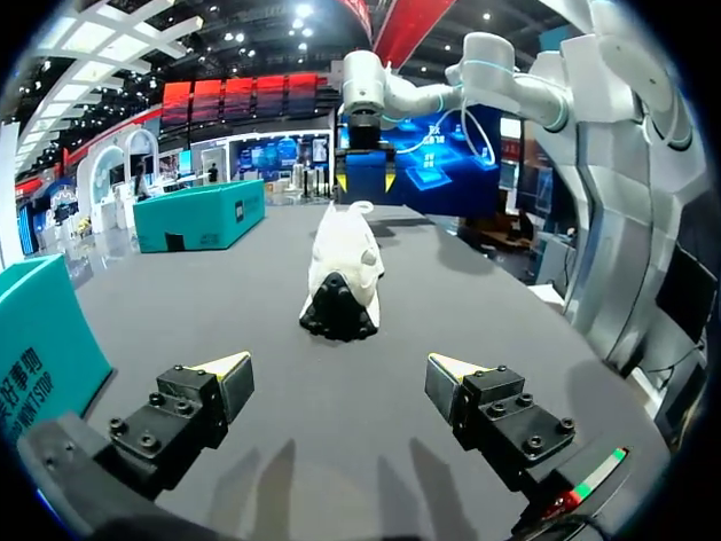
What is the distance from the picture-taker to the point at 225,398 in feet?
0.24

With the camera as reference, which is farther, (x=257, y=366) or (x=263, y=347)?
(x=263, y=347)

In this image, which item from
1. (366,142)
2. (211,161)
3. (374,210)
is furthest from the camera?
(211,161)

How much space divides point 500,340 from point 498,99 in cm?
49.9

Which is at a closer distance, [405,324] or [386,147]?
[405,324]

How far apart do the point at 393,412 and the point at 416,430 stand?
1.00 inches

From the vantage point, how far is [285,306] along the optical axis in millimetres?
310

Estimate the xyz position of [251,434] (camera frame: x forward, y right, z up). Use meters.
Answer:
(0.139, -0.081, -0.125)

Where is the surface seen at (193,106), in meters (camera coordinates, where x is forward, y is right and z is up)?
(3.797, -4.009, 4.027)

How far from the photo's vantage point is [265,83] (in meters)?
4.20

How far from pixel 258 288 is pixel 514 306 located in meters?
0.40

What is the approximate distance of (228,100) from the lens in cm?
411.7

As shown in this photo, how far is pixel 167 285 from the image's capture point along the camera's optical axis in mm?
330

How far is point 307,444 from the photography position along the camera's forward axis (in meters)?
0.14

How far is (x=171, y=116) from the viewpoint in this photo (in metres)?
3.69

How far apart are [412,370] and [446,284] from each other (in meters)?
0.21

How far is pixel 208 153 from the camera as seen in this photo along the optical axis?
477.5 centimetres

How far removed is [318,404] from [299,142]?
260.21 inches

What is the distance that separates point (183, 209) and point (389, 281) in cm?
48.6

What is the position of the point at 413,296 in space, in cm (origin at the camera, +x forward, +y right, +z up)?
(34.9, 7.7, -3.8)

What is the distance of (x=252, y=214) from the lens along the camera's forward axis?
0.68 metres

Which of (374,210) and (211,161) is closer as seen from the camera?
(374,210)

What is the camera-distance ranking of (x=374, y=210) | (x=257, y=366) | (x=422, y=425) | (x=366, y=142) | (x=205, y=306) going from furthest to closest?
(x=374, y=210) → (x=366, y=142) → (x=205, y=306) → (x=257, y=366) → (x=422, y=425)
